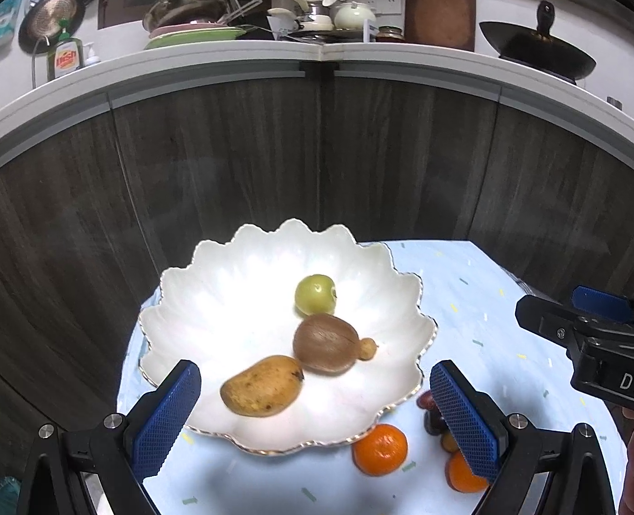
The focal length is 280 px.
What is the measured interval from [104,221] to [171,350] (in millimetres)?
253

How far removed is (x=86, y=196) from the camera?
29.5 cm

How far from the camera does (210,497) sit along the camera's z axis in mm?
155

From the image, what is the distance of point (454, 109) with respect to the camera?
1.308ft

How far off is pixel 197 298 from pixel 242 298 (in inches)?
2.28

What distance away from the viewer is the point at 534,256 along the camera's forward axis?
40.6 centimetres

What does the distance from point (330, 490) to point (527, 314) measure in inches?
7.77

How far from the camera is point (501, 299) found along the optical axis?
0.342 metres

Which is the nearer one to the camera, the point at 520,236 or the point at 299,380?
the point at 299,380

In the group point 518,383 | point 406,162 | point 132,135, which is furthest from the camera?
point 406,162

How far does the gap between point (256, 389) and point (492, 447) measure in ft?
0.628

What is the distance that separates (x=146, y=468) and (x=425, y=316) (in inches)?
9.74

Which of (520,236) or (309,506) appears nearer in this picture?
(309,506)

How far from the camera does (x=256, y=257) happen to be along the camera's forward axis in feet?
1.167

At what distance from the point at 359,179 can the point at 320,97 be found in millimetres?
215

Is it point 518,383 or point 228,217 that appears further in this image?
point 228,217

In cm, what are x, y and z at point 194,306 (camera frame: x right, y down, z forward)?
(-13.9, 5.4, 29.3)

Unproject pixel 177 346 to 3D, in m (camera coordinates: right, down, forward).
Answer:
(-0.141, 0.087, 0.247)

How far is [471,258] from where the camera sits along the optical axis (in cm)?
41.9

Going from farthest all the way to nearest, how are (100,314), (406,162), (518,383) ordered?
(406,162) > (100,314) > (518,383)

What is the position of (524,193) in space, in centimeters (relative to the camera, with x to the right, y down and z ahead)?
(35.6, -11.9, 37.8)

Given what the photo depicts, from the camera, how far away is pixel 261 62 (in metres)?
0.424

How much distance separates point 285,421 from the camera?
8.37 inches
